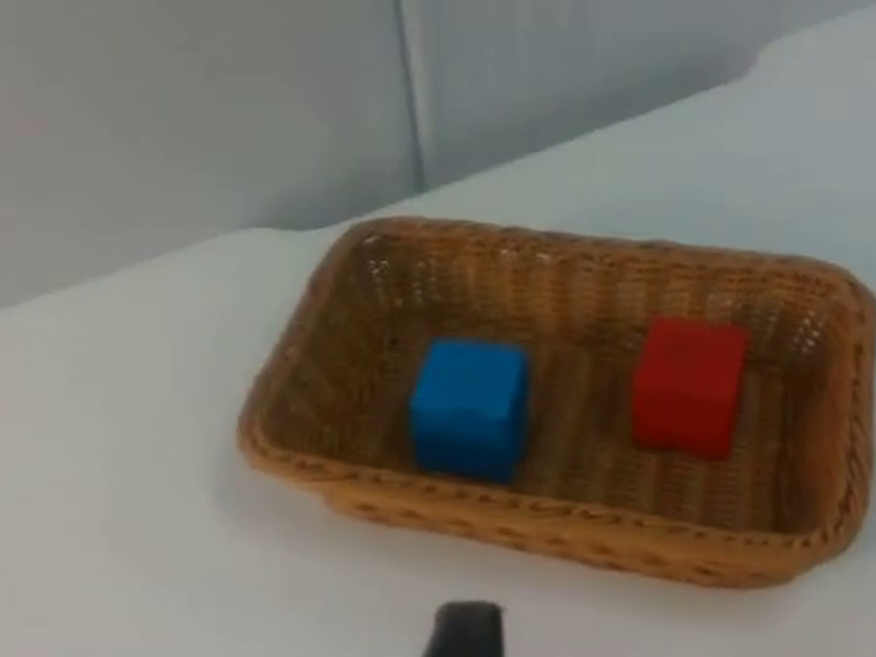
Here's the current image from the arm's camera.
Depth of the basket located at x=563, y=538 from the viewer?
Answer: Its depth is about 22.2 in.
